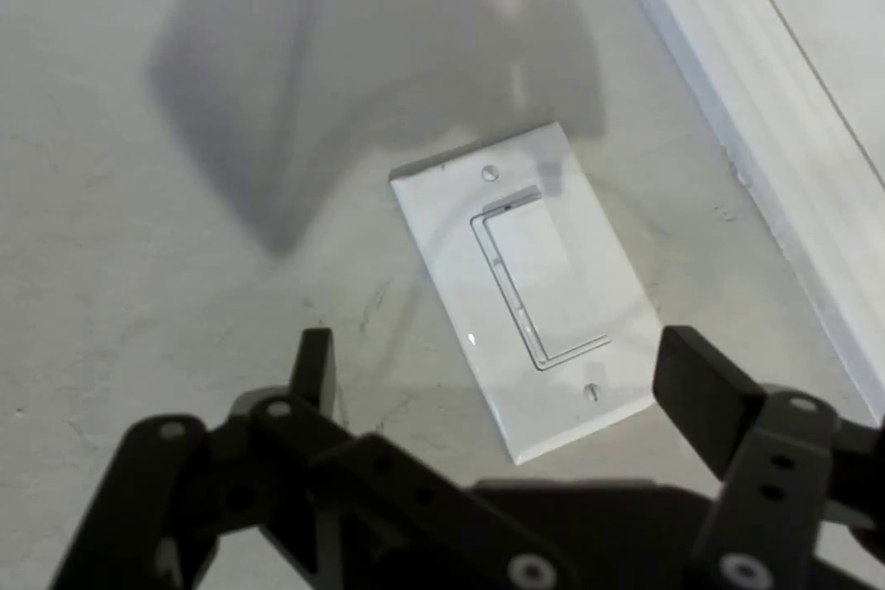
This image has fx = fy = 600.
Guess the length of the switch at (531, 290). Tell me briefly. I'd put the switch at (531, 290) at 12.4 centimetres.
I'm about to grab the switch at (531, 290). How wide is it? Tell me briefly. Around 7.7 centimetres across.
Range to the switch at (531, 290)? Tell me briefly. Approximately 23.2 centimetres.
Depth to the plate at (457, 254), please. Tell me briefly. It's roughly 23.4 centimetres from the lens.
